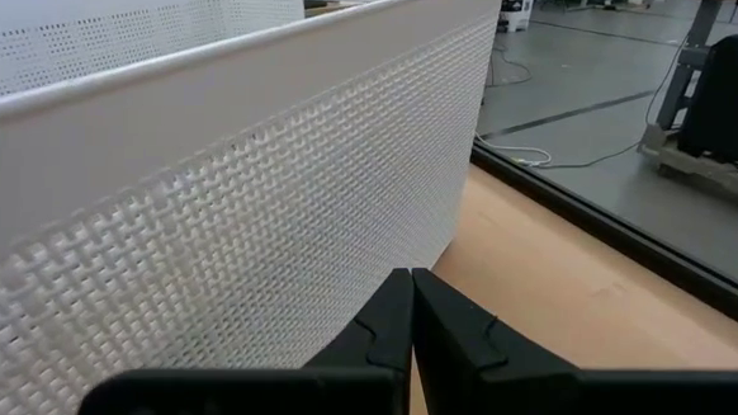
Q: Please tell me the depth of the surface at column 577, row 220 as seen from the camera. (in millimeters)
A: It's roughly 394 mm from the lens.
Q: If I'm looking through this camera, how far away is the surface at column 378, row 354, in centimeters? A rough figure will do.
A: 6 cm, roughly.
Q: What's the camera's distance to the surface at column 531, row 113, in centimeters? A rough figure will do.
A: 306 cm, roughly.
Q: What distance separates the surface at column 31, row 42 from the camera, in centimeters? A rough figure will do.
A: Its depth is about 31 cm.
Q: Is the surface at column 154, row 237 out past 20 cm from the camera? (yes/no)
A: No
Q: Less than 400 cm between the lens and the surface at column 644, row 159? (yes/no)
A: Yes
